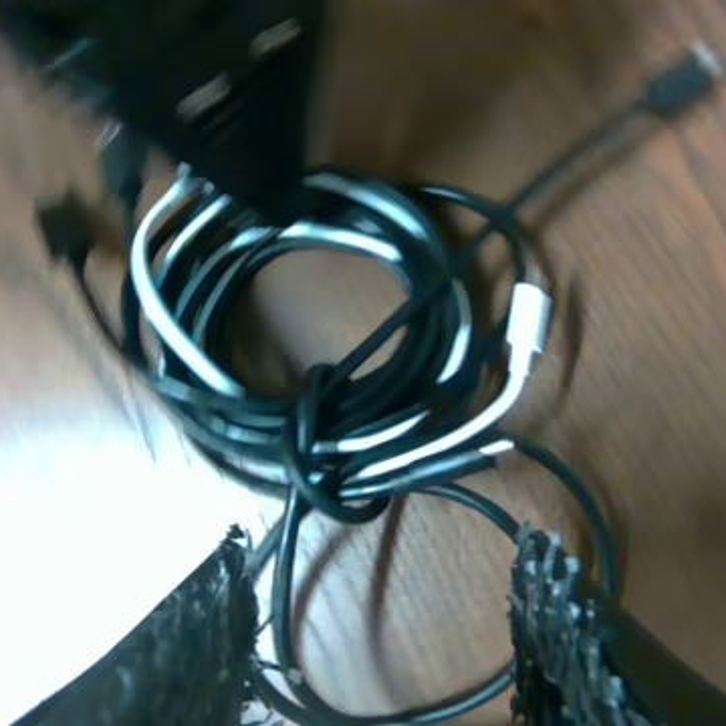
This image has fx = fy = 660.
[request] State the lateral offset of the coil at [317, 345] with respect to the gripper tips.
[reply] 19 mm left.
